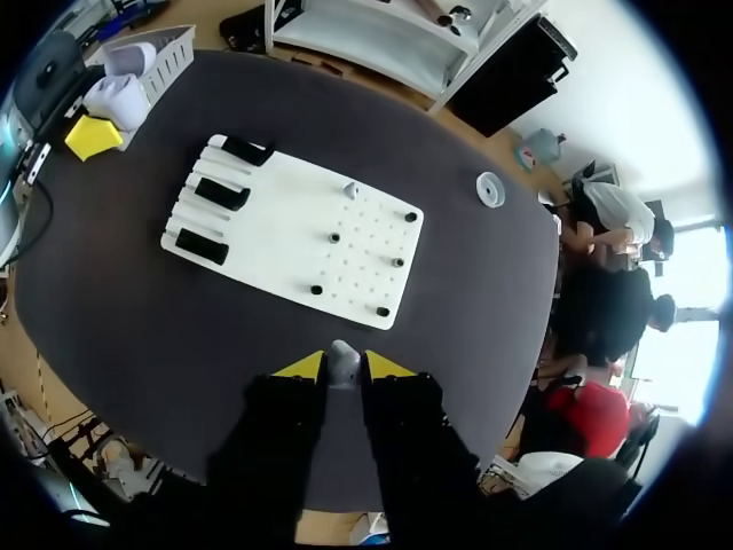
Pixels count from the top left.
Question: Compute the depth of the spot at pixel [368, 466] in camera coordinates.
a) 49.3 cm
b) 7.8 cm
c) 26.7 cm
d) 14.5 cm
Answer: c

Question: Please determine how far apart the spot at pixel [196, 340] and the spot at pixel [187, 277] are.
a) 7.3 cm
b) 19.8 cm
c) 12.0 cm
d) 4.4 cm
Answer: a

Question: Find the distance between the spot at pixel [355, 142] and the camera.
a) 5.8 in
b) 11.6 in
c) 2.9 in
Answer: b

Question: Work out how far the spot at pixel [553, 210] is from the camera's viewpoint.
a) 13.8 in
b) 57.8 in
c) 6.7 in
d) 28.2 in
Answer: b

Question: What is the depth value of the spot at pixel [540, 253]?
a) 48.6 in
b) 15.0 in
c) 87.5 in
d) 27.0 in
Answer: b

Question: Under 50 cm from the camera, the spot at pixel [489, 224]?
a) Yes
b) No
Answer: a

